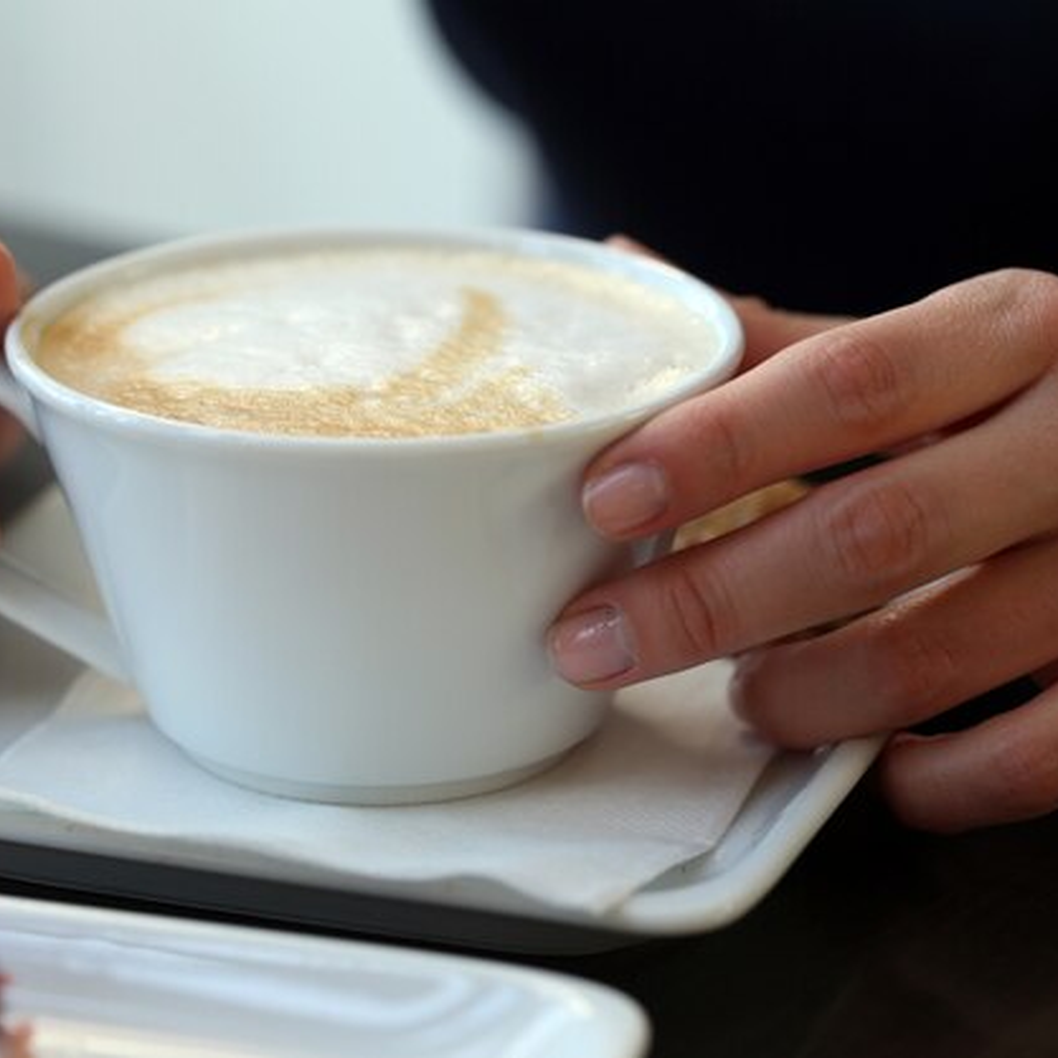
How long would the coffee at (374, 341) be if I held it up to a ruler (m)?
0.094 m
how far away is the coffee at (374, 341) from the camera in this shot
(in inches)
17.1 in
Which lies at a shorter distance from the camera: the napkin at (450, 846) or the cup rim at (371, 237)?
The napkin
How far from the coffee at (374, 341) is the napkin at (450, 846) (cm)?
7.3 cm
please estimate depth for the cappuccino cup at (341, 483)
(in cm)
38.8 cm
